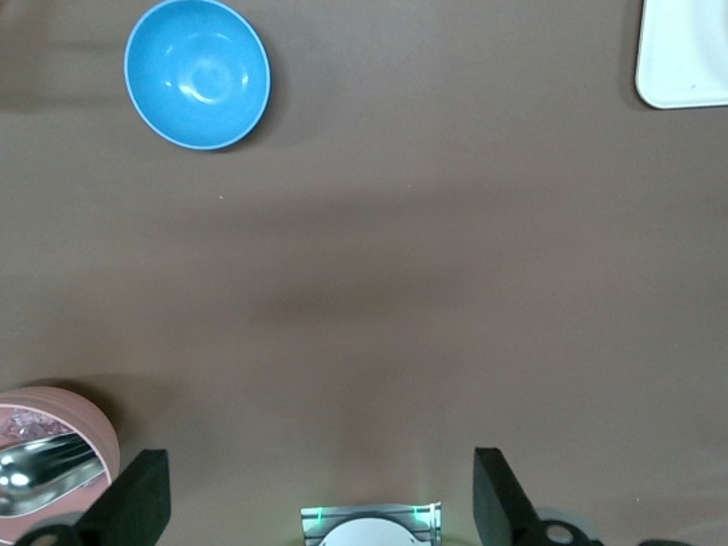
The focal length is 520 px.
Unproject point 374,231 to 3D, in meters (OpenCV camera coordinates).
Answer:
(0.012, -0.047, 0.576)

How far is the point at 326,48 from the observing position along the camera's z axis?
0.512 metres

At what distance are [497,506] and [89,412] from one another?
589 mm

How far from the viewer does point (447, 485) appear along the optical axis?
0.696m

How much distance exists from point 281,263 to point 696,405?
21.90 inches

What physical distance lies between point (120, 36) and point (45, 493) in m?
0.530

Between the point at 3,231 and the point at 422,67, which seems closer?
the point at 422,67

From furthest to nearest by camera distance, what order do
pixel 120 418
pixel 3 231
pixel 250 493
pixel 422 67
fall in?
pixel 250 493 > pixel 120 418 > pixel 3 231 > pixel 422 67

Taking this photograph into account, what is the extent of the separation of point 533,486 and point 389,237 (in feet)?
1.321

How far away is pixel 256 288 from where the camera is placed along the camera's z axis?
0.594m

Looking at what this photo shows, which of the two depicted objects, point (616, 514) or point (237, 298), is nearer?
point (237, 298)

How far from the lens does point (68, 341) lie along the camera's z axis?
610 mm

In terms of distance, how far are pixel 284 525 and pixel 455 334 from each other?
36.3 centimetres

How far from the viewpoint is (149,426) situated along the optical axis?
2.142 feet

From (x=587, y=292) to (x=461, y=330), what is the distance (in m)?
0.154

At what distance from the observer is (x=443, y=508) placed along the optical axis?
2.326ft

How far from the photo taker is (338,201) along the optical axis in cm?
56.4

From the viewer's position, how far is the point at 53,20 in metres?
0.495

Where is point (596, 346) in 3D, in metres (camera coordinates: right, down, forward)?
(0.284, 0.090, 0.632)

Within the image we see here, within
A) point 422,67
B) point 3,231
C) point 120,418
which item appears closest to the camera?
point 422,67

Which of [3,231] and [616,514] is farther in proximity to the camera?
[616,514]

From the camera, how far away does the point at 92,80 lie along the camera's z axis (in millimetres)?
514

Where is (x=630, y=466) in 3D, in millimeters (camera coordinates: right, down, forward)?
(356, 259, 694)
